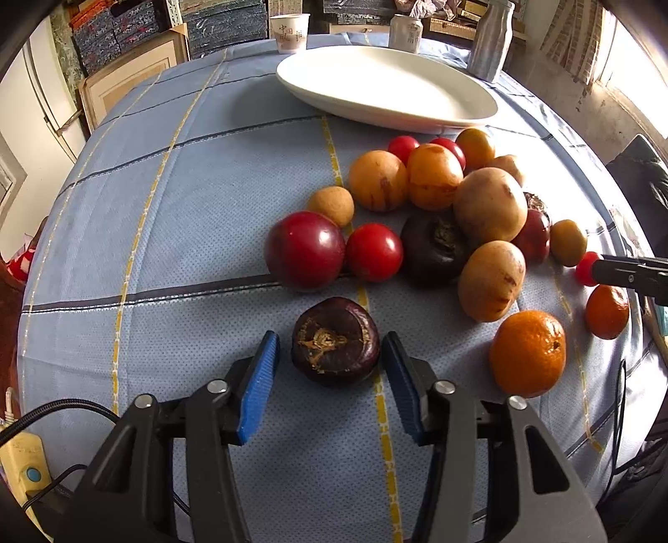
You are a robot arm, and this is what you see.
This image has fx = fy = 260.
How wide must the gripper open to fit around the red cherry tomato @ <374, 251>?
Something like 29 millimeters.
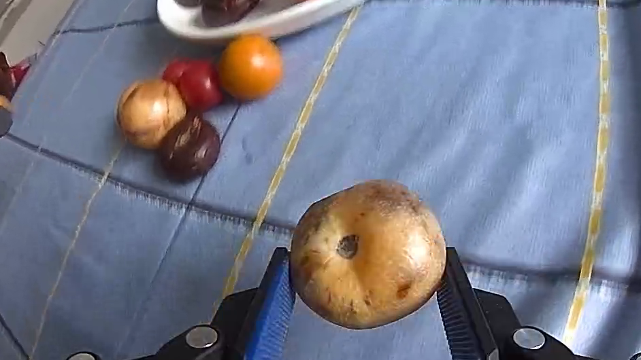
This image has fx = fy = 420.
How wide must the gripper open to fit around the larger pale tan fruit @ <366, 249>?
Something like 43 millimeters.
